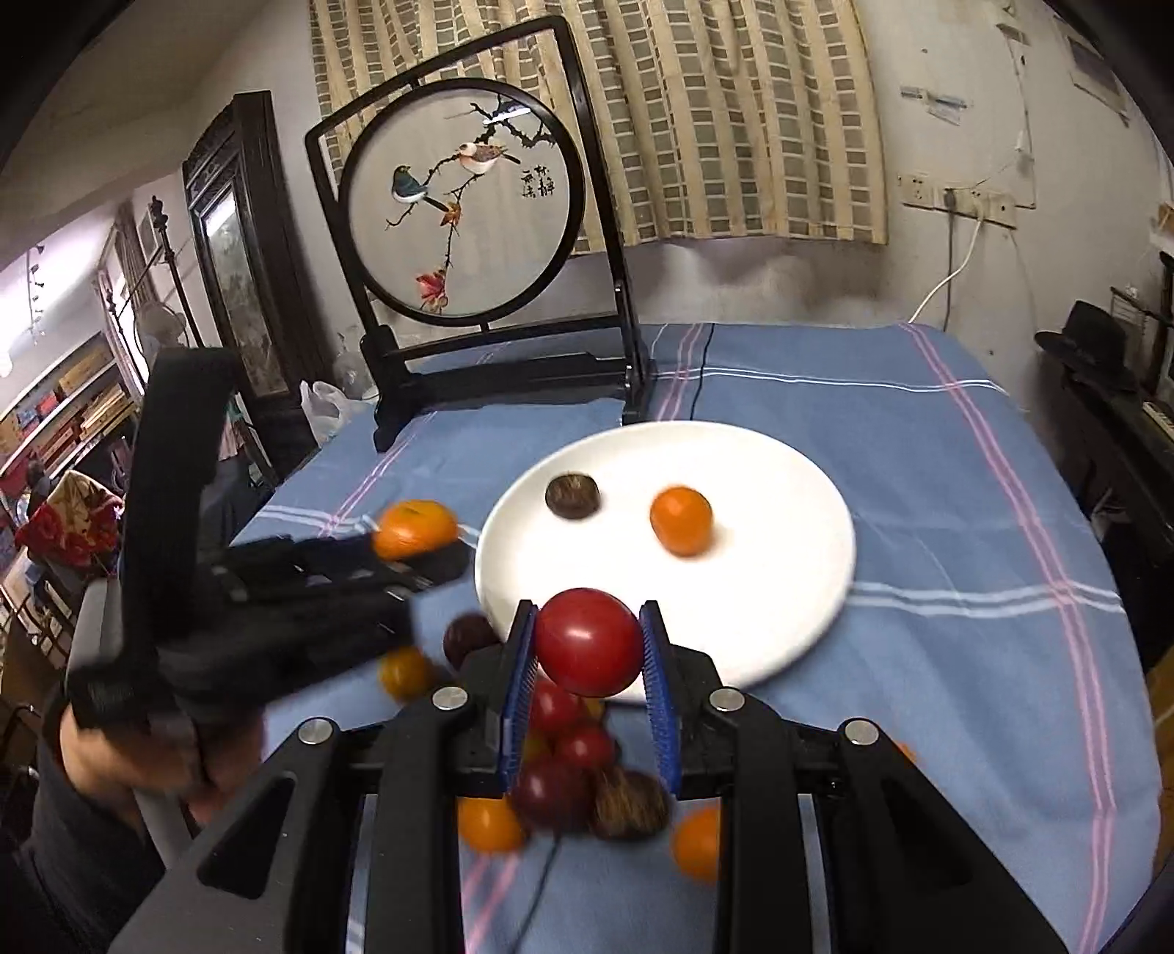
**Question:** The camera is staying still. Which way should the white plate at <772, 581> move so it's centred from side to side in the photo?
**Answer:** left

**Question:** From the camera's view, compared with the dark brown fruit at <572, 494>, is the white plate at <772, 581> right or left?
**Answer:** right

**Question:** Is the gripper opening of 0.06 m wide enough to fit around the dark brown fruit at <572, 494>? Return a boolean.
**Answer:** True

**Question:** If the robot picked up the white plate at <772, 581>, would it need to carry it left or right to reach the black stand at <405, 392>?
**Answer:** left

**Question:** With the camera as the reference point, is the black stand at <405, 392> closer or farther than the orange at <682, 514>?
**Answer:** farther

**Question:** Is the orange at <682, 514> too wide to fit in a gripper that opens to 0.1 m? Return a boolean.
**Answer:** False

